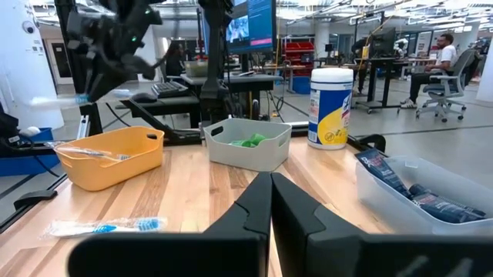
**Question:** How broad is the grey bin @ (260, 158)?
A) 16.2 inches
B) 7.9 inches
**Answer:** B

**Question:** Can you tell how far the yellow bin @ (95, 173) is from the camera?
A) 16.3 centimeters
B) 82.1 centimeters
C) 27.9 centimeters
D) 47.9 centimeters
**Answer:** D

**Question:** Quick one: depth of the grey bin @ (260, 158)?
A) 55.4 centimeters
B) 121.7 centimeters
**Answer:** A

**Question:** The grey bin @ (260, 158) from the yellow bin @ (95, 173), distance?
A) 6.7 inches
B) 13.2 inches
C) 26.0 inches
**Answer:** B

